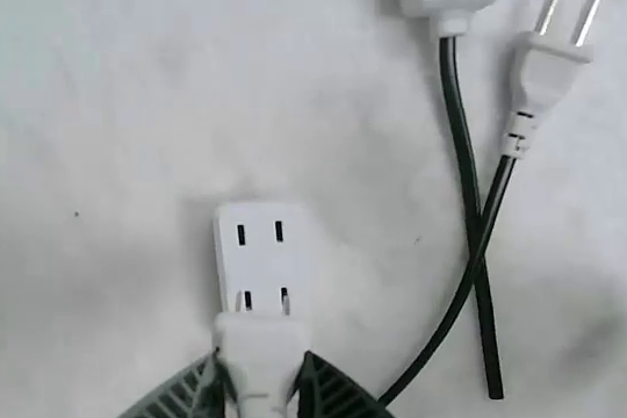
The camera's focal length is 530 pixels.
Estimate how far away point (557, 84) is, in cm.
16.2
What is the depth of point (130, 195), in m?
0.178
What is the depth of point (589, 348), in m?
0.188
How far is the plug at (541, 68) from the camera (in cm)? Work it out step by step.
Physical size ≈ 1.9 cm
Edges: (516, 51), (569, 87)
Size in pixels = sqrt((569 - 516)^2 + (87 - 51)^2) = 64 px
Depth = focal length * physical size / size in pixels = 530 * 1.9 / 64 = 15.7 cm
